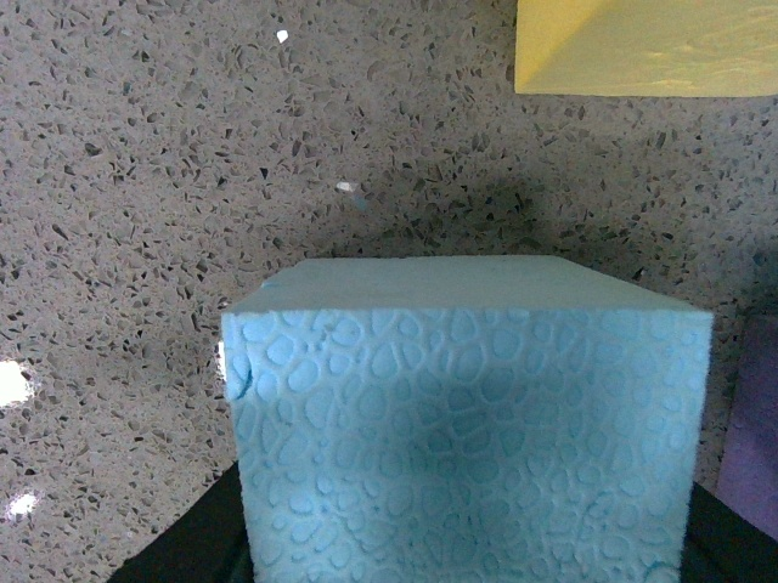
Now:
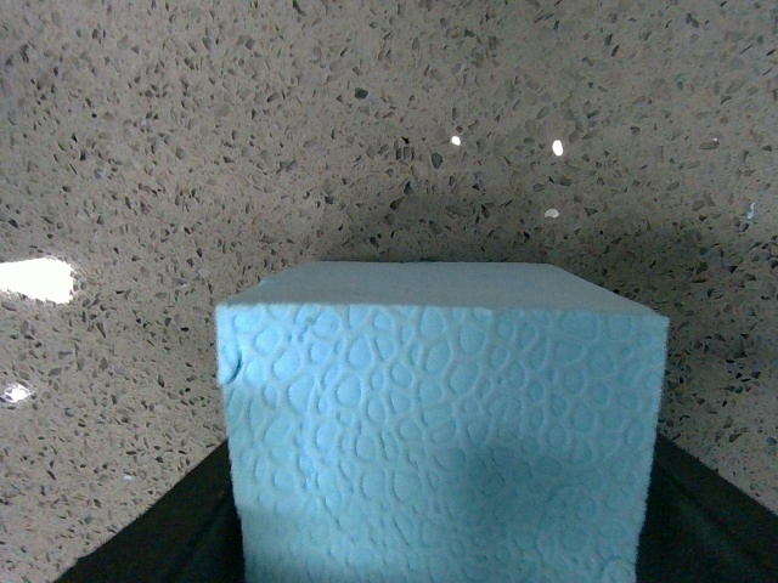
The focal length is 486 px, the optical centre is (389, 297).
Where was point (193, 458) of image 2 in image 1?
on the gripper
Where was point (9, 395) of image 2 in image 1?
out of view
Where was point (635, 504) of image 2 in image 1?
moved
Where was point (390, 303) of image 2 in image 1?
moved
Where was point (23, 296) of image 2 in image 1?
out of view
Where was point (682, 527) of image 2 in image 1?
on the gripper
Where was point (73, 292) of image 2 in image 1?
out of view
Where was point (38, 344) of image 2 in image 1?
out of view
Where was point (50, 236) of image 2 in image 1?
out of view
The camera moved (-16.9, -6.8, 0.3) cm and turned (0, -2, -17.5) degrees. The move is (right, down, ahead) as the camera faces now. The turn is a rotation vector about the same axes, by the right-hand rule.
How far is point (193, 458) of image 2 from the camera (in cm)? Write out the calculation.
In image 1: it moves with the camera, so can't triangulate
Depth ≈ 8.4 cm
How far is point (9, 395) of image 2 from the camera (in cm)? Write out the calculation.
In image 1: out of view, so can't triangulate
Depth ≈ 13.2 cm
